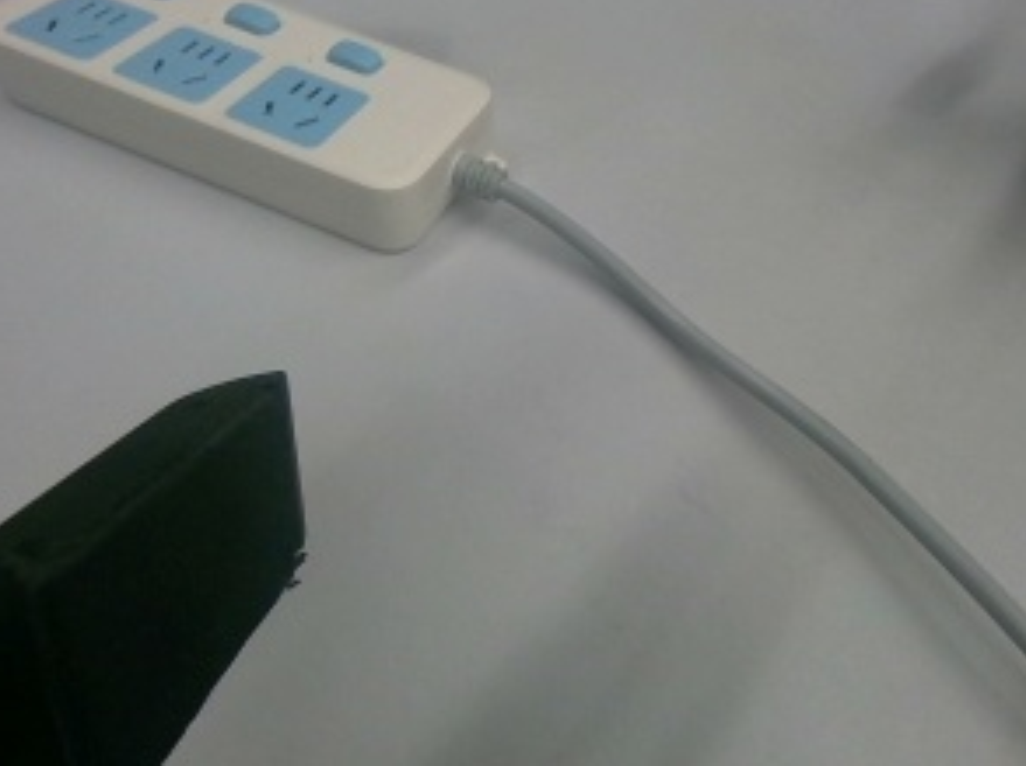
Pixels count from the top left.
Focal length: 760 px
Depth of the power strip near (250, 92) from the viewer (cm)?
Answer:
about 24.9 cm
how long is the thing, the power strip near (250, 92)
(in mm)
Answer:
about 166 mm
